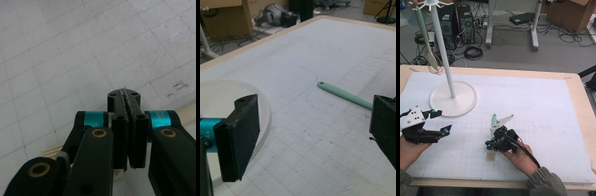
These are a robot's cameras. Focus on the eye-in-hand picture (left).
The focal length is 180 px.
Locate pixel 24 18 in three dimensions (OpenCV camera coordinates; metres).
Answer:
(-0.072, -0.077, 0.173)

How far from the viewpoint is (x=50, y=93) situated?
0.134 m

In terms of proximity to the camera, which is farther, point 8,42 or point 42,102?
point 8,42

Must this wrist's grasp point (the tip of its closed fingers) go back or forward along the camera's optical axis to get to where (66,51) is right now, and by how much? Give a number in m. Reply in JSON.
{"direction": "forward", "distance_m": 0.033}

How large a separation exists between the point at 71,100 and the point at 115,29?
0.067m

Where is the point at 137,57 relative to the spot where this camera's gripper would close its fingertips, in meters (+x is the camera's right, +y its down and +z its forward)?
(0.016, -0.036, 0.016)

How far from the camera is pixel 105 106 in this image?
120mm

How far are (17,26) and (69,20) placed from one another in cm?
5.3

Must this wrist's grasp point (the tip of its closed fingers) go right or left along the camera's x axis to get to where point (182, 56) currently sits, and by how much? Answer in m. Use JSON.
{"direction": "right", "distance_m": 0.046}

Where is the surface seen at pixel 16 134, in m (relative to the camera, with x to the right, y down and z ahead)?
(-0.058, 0.026, 0.128)

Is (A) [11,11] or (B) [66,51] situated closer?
(B) [66,51]

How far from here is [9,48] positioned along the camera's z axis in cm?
16.2

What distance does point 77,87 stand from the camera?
5.12 inches

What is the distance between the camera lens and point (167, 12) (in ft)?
0.448

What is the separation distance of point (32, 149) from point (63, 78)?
55 millimetres

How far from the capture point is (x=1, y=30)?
0.572 ft

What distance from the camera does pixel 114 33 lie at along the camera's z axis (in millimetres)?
141

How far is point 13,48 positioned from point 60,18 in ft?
0.166

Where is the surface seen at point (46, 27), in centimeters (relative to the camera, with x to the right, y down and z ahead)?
(-4.6, -6.4, 16.1)

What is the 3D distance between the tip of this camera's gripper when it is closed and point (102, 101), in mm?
14

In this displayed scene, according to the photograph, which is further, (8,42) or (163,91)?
(8,42)

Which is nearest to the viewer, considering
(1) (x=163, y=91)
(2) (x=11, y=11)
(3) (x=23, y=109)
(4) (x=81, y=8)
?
(1) (x=163, y=91)

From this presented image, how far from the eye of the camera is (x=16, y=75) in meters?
0.148

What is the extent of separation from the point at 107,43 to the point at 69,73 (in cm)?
3.8

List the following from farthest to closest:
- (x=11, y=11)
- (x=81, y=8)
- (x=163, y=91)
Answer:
(x=11, y=11), (x=81, y=8), (x=163, y=91)

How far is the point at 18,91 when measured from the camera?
0.466 feet

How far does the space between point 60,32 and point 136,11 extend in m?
0.067
